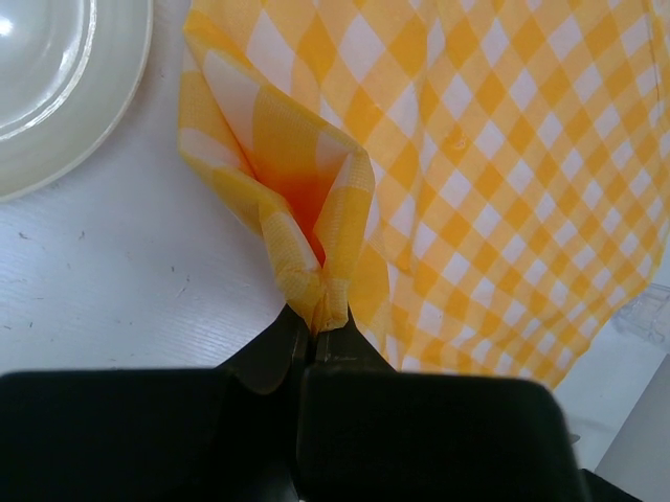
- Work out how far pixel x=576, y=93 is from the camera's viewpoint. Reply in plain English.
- Maybe 35.7 cm.
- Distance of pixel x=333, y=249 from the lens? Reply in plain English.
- Roughly 12.3 cm.
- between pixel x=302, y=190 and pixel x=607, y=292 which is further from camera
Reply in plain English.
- My answer is pixel x=607, y=292.
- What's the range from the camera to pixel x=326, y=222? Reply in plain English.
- It's 13.2 cm away.
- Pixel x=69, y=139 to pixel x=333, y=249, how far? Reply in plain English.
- ~16.3 cm
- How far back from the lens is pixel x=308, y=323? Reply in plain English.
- Pixel x=308, y=323 sits about 11.0 cm away.
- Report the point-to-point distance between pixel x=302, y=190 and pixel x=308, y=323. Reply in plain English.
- approx 7.1 cm
